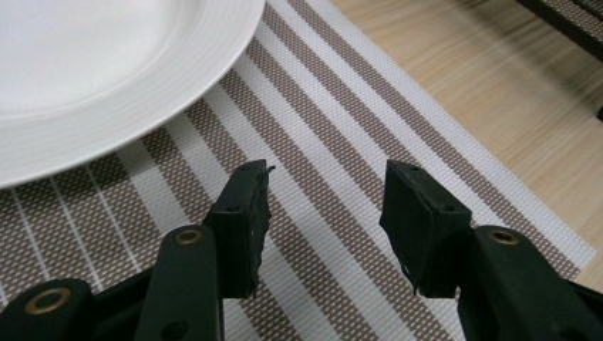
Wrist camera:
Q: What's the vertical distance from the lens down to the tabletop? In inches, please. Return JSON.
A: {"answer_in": 5}
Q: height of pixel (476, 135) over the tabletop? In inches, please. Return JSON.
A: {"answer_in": 0}
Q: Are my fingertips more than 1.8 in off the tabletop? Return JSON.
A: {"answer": false}
